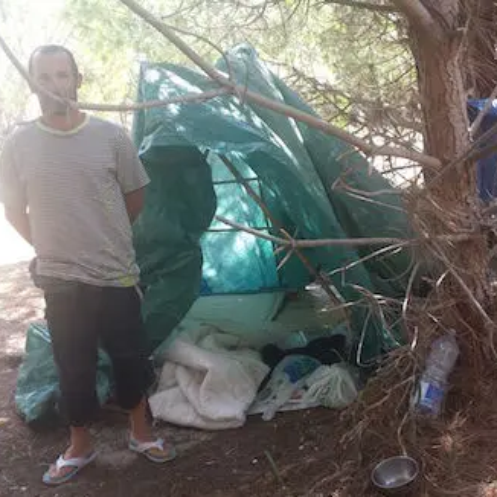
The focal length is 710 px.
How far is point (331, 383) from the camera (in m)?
3.244
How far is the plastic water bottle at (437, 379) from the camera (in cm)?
256.6
